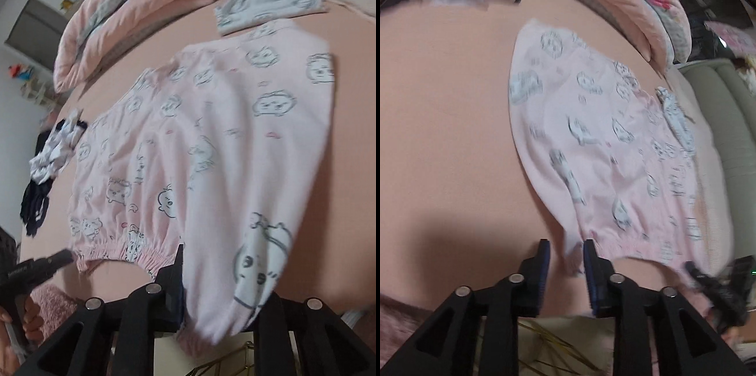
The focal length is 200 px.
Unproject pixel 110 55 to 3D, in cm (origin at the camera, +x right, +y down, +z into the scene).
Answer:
(-37.2, -61.2, 71.5)

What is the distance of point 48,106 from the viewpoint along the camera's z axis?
1.922 meters

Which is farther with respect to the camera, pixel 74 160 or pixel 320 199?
pixel 74 160

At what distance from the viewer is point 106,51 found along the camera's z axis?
2.129 feet

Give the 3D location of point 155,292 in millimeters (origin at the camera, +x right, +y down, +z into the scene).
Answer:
(-16, 47, 81)

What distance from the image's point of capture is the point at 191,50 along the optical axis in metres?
0.303

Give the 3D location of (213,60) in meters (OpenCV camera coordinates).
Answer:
(0.033, -0.186, 0.244)

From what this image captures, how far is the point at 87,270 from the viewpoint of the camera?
26.3cm

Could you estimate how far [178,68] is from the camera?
30.1 cm

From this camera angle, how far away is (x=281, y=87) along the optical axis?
0.162m

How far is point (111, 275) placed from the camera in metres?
0.229

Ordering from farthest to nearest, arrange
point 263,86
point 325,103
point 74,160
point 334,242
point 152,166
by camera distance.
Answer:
point 74,160 → point 152,166 → point 263,86 → point 325,103 → point 334,242

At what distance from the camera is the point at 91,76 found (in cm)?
85.4

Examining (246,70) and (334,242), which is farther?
(246,70)

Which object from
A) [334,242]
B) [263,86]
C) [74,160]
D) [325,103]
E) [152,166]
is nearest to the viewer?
[334,242]

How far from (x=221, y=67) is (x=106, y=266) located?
305 mm

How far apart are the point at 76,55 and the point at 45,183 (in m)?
0.597

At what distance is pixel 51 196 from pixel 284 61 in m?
0.683

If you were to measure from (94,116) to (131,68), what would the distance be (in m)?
0.182

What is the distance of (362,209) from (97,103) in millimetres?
688

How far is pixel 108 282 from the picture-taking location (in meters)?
0.229

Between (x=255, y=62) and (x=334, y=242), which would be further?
(x=255, y=62)

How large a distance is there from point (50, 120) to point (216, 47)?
7.755ft
